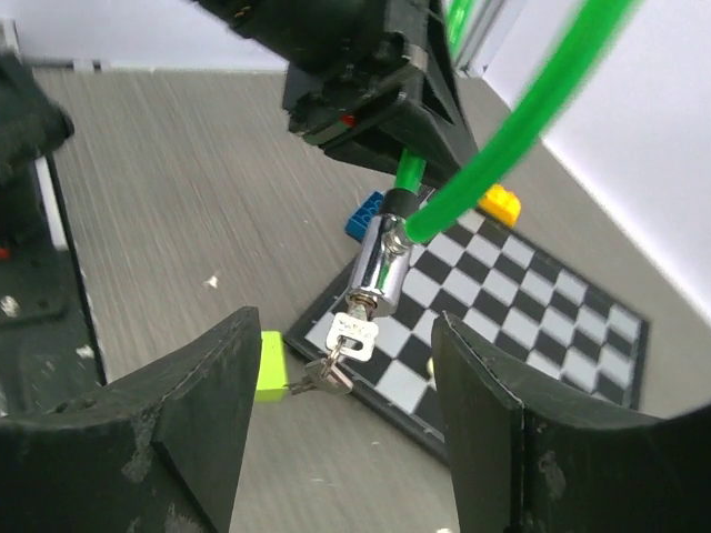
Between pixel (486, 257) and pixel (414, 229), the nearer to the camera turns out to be pixel (414, 229).
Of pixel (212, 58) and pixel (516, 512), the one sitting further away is pixel (212, 58).
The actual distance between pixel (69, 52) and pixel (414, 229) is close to 0.624 metres.
